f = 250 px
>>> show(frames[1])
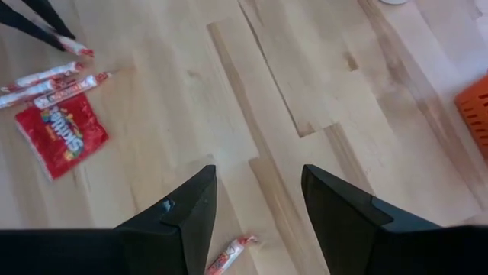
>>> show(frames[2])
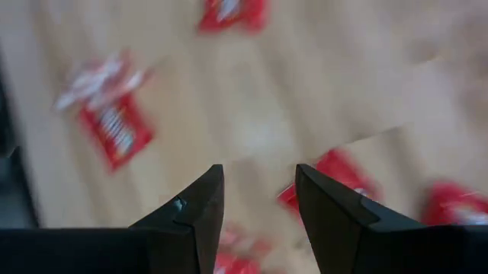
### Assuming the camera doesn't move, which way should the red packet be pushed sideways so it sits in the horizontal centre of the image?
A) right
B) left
A) right

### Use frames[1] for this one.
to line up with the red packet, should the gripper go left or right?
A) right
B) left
B) left

